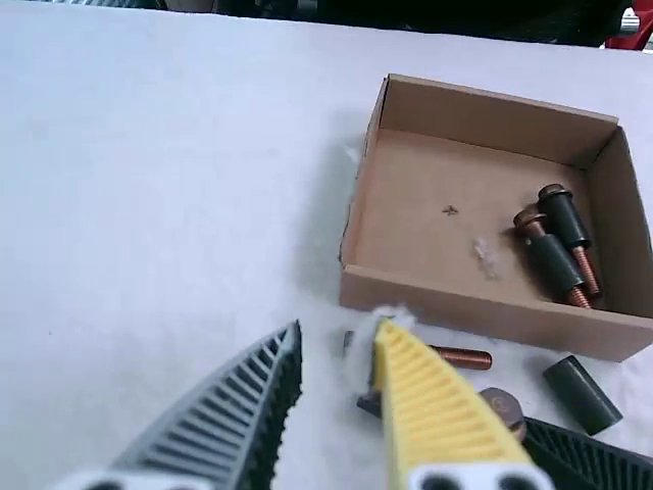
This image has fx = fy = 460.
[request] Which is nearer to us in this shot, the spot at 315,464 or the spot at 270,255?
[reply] The spot at 315,464.
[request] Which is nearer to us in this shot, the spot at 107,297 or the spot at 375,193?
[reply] The spot at 107,297.
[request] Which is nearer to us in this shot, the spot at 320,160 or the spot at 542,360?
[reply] The spot at 542,360.
